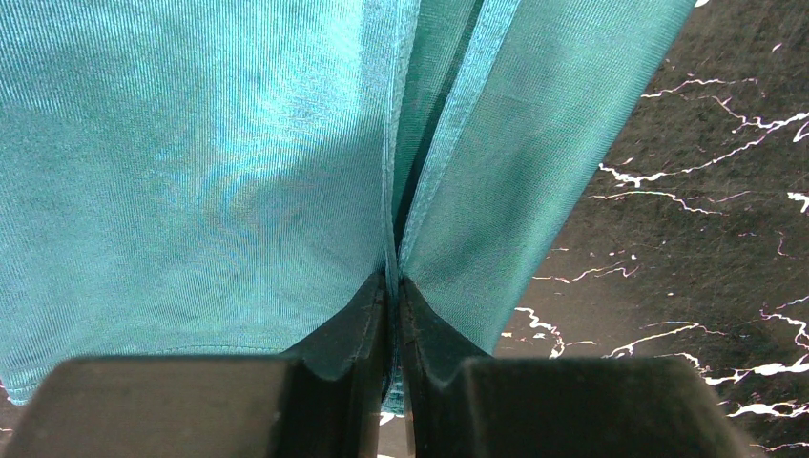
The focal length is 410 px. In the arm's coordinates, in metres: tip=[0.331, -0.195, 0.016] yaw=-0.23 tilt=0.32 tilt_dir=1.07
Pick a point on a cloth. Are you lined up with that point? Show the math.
Cloth: at (265, 148)
Where the gripper would land: (390, 281)
Gap right in the picture ≈ -0.035 m
Gap up in the picture ≈ 0.053 m
Picture right, in the arm's axes = (cos(yaw), sin(yaw)) = (cos(-0.23), sin(-0.23)) = (0.974, -0.228)
Picture up, in the arm's axes = (-sin(yaw), cos(yaw)) = (0.228, 0.974)
Move = gap right · picture right + gap up · picture up = -0.035 · (0.974, -0.228) + 0.053 · (0.228, 0.974) = (-0.022, 0.060) m
Goal = tip + move = (0.331, -0.195) + (-0.022, 0.060) = (0.309, -0.135) m
Length of the move = √((-0.022)² + 0.060²) = 0.064 m
Lined up (within 0.02 m)? 0.064 ≥ 0.02, so no
